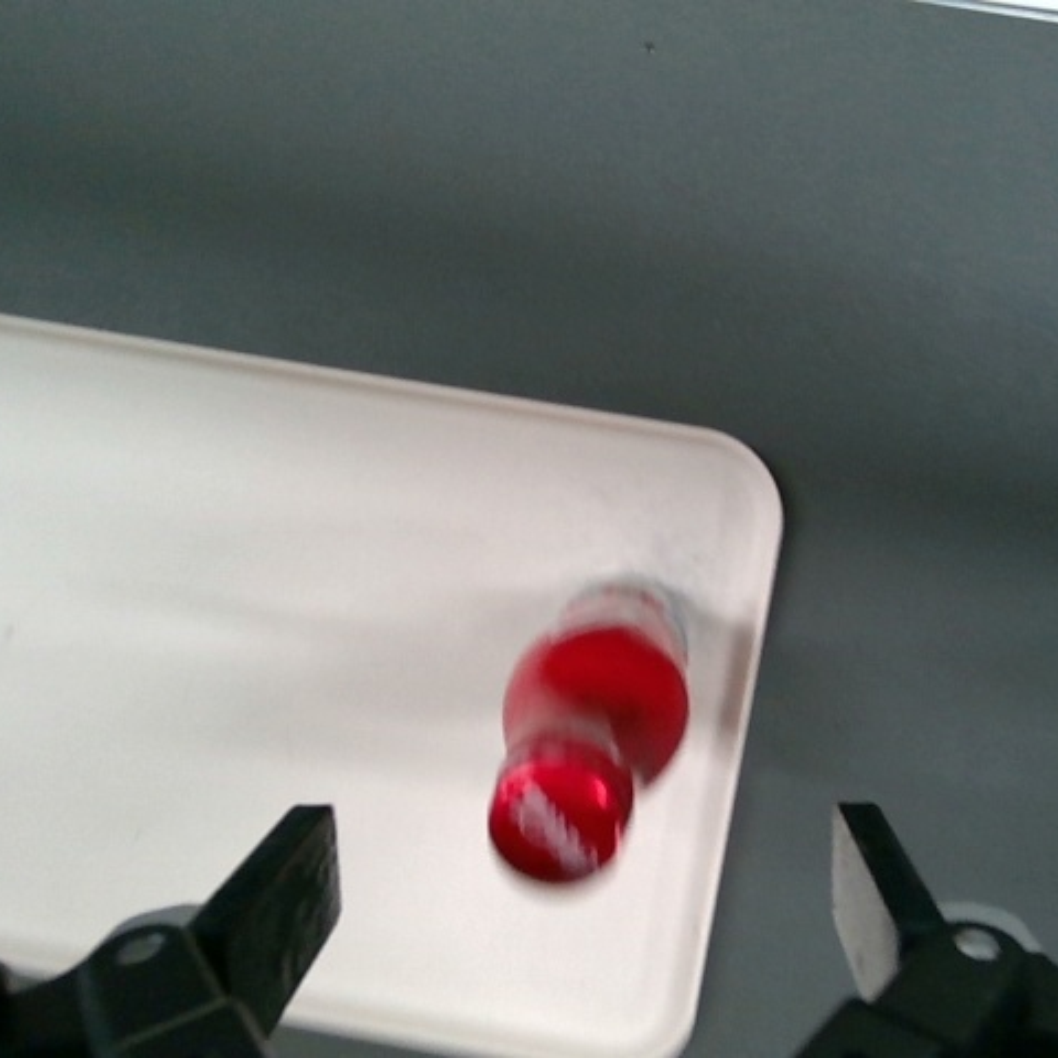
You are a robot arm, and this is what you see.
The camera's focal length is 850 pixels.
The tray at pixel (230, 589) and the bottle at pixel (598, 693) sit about 20.7 centimetres from each other.
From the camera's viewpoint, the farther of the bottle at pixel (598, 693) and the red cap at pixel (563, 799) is the bottle.
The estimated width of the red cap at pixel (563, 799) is 2.6 centimetres.
